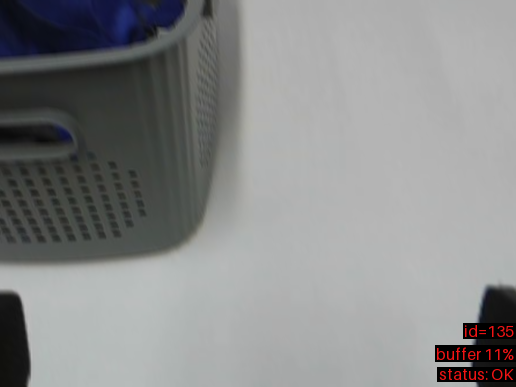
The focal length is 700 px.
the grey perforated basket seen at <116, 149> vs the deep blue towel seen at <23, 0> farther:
the deep blue towel
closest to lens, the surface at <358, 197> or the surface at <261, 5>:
the surface at <358, 197>
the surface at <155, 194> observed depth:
40.7 centimeters
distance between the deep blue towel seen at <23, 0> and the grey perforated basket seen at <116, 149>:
15.0 centimeters
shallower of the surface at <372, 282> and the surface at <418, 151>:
the surface at <372, 282>
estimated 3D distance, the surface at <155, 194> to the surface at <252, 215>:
8.6 centimeters
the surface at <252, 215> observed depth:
47.2 centimeters
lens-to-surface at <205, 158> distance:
46.1 centimeters
